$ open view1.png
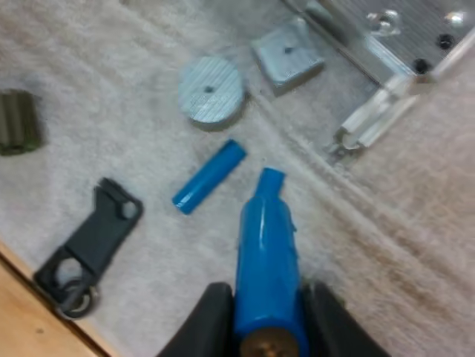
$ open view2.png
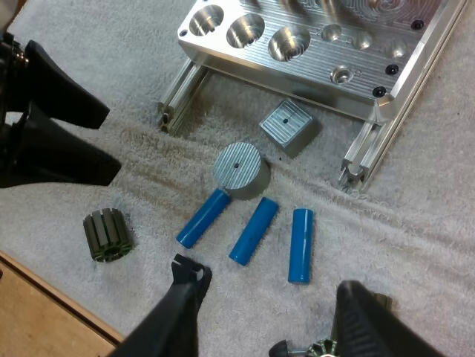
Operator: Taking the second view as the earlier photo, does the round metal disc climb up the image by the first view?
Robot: yes
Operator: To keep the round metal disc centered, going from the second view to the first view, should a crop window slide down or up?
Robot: up
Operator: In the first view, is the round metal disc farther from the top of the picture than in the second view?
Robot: no
